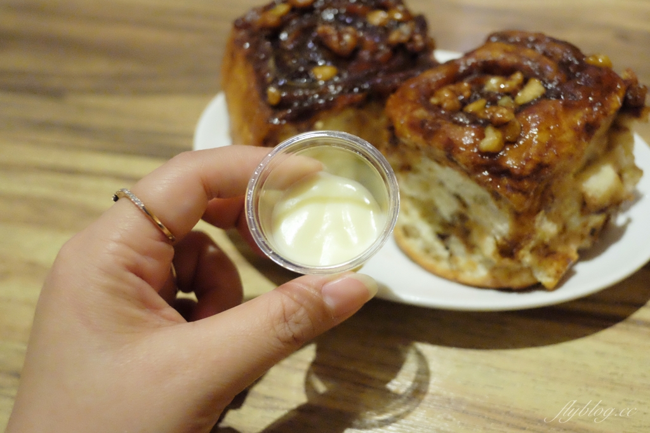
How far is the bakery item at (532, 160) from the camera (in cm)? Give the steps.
Endpoints: (385, 110), (647, 110)
True size ~ 11.6 cm
Apparent size = 647 - 385 = 262 px
Focal length ~ 490 px
Distance from the camera = focal length * true size / apparent size = 490 * 11.6 / 262 = 21.7 cm
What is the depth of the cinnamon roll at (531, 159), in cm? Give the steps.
Endpoints: (384, 111), (646, 111)
True size ~ 11.5 cm
Apparent size = 646 - 384 = 262 px
Distance from the camera = focal length * true size / apparent size = 490 * 11.5 / 262 = 21.5 cm
